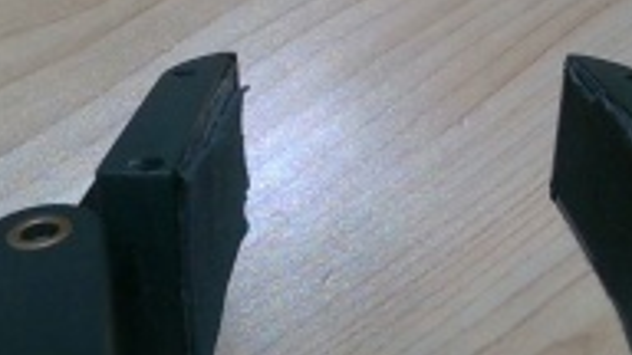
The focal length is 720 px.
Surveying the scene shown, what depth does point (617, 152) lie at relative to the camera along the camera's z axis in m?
0.088

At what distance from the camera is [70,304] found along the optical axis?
67 millimetres

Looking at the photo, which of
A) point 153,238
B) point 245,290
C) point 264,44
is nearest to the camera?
point 153,238

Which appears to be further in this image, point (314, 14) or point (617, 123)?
point (314, 14)

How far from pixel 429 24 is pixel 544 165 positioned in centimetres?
4.5

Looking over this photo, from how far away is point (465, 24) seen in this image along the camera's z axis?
0.178 meters

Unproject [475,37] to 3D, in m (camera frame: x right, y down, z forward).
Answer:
(0.040, -0.035, 0.177)

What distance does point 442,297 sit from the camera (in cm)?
15.0

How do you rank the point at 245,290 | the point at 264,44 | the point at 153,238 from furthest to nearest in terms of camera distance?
the point at 264,44
the point at 245,290
the point at 153,238

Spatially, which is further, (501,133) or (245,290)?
(501,133)

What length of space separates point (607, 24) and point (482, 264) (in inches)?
3.16

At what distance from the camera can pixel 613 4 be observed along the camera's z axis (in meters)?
0.189

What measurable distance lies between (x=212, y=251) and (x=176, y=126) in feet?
0.055

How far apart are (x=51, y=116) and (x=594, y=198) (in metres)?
0.109

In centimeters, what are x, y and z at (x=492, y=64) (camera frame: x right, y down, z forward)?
(4.4, -2.8, 17.5)

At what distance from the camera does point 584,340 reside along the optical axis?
152 mm

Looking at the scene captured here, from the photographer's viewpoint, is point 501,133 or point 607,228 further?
point 501,133

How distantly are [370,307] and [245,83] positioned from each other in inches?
2.22

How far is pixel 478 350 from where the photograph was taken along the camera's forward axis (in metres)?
0.147

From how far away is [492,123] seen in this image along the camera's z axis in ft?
0.552

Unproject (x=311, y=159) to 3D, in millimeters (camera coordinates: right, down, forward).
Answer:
(-1, -4, 157)

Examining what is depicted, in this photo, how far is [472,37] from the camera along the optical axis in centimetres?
17.7

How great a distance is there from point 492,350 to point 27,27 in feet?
0.396
